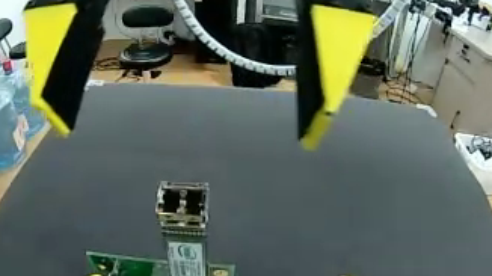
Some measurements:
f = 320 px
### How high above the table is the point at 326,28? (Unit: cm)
23.8 cm.

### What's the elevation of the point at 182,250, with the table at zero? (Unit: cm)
15.9 cm.

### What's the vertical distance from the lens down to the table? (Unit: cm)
26.4 cm.

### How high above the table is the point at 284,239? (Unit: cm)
0.0 cm.

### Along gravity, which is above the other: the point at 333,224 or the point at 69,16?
The point at 69,16.

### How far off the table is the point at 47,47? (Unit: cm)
23.4 cm.

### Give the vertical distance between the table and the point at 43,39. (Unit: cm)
23.6 cm.

